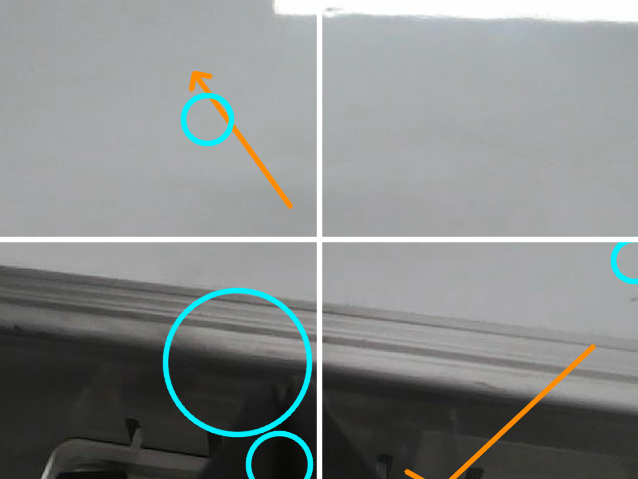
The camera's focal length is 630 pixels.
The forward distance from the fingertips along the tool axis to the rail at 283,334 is 8.4cm.
